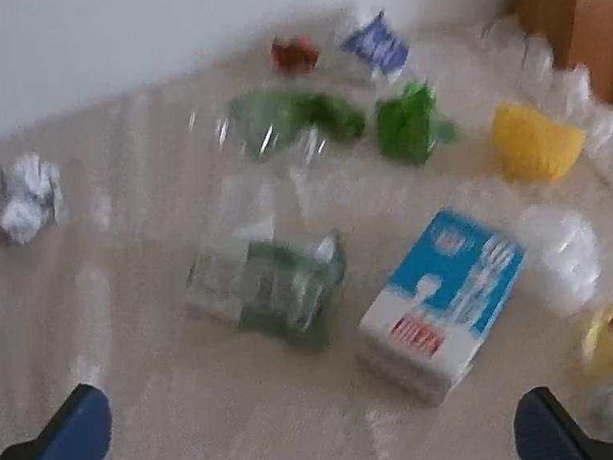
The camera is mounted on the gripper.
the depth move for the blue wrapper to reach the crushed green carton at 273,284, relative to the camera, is closer
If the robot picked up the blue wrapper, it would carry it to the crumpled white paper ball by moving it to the left in the frame.
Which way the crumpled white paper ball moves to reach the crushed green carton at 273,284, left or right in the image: right.
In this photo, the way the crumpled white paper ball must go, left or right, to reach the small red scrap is right.
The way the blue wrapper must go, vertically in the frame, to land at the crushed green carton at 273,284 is down.
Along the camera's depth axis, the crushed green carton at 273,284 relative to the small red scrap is closer.
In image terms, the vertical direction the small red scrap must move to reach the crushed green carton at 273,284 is down.
